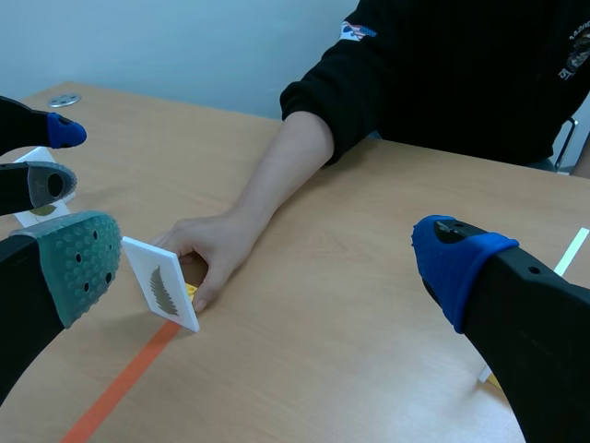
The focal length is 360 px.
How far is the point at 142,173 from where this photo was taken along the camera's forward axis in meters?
0.62

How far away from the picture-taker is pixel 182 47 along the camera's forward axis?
3.068 feet

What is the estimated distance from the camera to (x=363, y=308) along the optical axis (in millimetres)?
404

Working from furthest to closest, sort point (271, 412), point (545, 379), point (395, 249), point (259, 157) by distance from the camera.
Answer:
1. point (259, 157)
2. point (395, 249)
3. point (271, 412)
4. point (545, 379)

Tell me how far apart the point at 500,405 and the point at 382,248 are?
0.21 meters

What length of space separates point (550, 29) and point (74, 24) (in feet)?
3.30

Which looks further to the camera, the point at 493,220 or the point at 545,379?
the point at 493,220

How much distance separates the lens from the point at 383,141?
25.87 inches

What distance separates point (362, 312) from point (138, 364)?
0.24 metres

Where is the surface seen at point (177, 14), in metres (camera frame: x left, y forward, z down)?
(0.304, 0.881, -0.507)

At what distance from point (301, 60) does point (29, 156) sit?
711mm

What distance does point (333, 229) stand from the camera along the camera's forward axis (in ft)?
1.64

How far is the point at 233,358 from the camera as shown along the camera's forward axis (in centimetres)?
36.6

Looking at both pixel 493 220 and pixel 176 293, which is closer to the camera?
pixel 176 293

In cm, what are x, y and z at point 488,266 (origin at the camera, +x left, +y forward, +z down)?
(-4.4, 8.5, 1.1)

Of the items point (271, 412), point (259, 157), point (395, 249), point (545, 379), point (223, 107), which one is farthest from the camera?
point (223, 107)

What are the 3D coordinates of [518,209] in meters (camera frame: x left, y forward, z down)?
(-0.312, 0.513, -0.015)

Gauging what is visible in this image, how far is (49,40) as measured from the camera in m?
0.89

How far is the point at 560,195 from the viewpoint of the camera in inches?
20.86

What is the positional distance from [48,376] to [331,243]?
1.124 feet

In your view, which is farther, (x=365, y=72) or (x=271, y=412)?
(x=365, y=72)

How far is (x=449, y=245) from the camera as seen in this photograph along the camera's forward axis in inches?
3.78

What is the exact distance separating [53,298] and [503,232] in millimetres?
519
